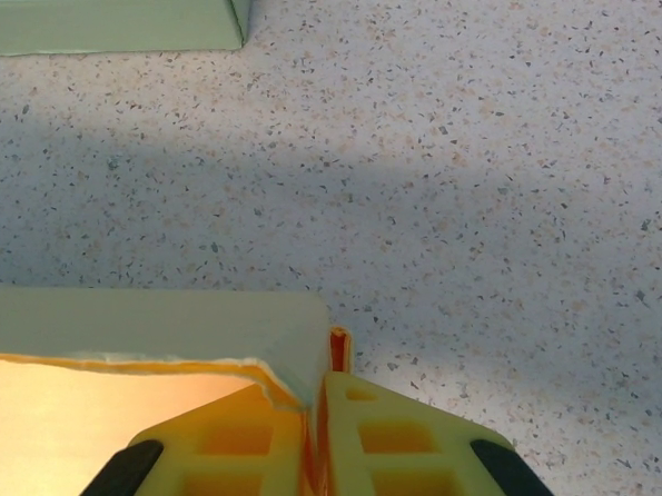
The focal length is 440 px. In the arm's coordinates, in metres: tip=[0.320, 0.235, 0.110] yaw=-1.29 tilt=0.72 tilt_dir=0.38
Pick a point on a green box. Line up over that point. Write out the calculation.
Green box: pixel (15, 7)
Spot straight below the gripper: (333, 371)
Offset right in the picture ≈ -0.147 m
Offset up in the picture ≈ 0.168 m
Picture right, in the arm's axes = (cos(yaw), sin(yaw)) = (cos(-1.29), sin(-1.29)) = (0.277, -0.961)
Picture up, in the arm's axes = (-sin(yaw), cos(yaw)) = (0.961, 0.277)
Move = offset right × picture right + offset up × picture up = -0.147 × (0.277, -0.961) + 0.168 × (0.961, 0.277) = (0.121, 0.188) m
Goal = tip + move = (0.320, 0.235) + (0.121, 0.188) = (0.441, 0.423) m
Length of the move = √(0.121² + 0.188²) = 0.224 m
Lined up before moving (within 0.02 m)? 0.224 ≥ 0.02, so no
